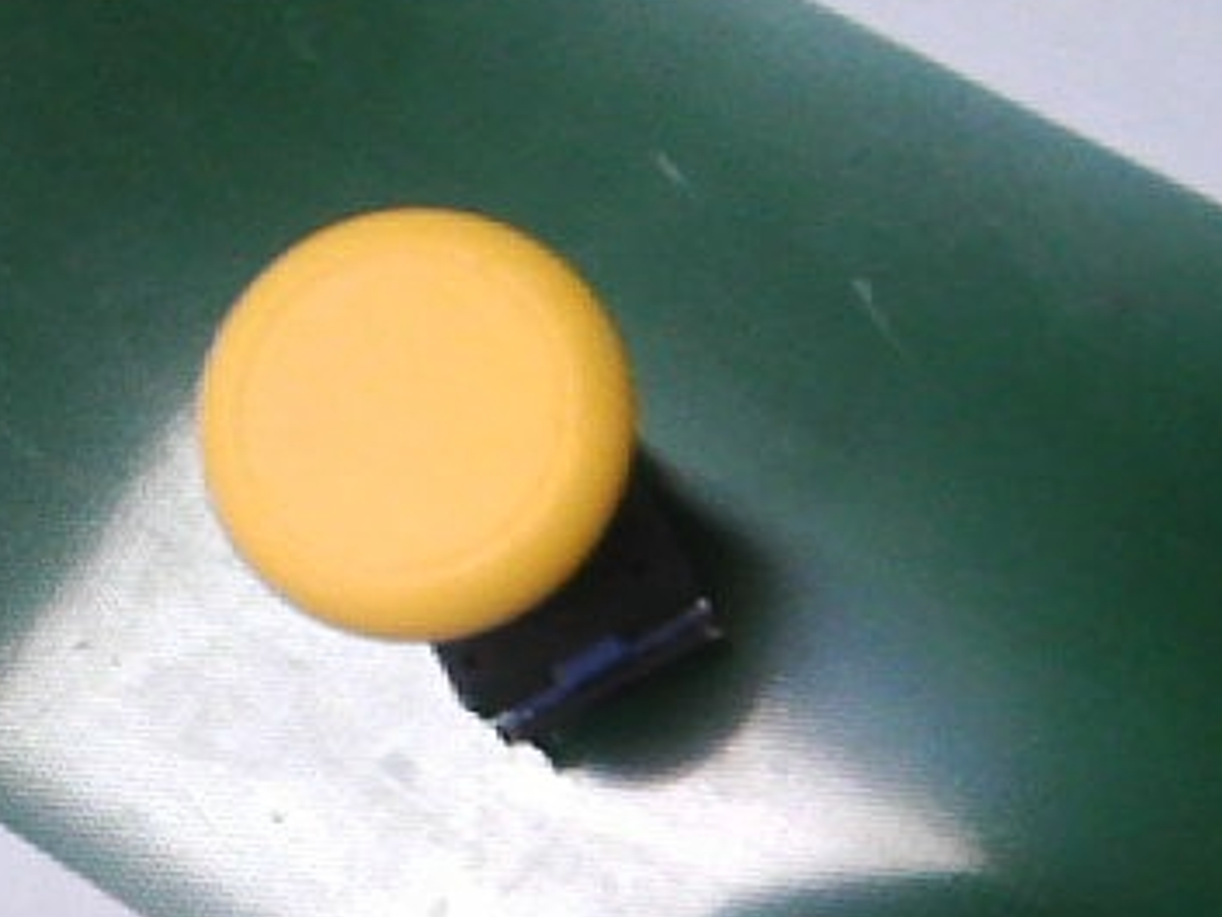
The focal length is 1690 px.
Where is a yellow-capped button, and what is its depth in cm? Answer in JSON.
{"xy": [421, 418], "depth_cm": 15.0}
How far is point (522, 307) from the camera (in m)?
0.151
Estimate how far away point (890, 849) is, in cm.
20.9
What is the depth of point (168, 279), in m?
0.229
